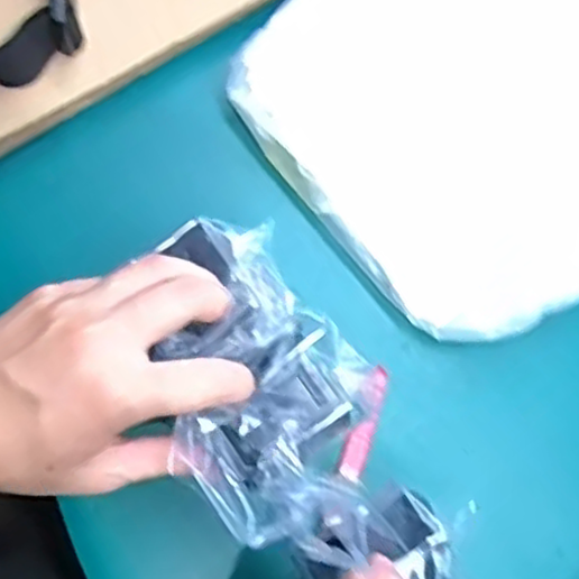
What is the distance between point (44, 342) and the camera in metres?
0.33

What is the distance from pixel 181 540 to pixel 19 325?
6.68 inches

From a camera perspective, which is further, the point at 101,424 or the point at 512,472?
the point at 512,472

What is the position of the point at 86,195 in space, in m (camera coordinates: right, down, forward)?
(-0.120, -0.055, 0.465)

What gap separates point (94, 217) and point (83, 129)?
53 millimetres

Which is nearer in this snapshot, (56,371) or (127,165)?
(56,371)

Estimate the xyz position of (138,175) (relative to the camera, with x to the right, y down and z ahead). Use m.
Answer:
(-0.089, -0.067, 0.468)

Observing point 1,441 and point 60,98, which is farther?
point 60,98

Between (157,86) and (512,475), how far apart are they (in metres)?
0.30

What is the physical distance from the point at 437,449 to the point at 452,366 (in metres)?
0.05

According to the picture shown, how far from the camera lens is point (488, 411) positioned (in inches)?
18.22

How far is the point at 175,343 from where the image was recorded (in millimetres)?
349

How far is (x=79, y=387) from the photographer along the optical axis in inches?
12.45

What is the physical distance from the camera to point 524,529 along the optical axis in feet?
1.50

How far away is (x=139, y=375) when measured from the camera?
32.2 cm

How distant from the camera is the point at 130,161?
46.8 centimetres

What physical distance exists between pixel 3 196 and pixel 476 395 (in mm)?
297

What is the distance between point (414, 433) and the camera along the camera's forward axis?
1.492 feet

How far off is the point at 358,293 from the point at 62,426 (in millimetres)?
210

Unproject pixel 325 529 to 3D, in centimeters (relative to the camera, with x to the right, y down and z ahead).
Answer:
(1.4, 9.5, 32.0)

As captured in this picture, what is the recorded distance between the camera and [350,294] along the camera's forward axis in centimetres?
47.0
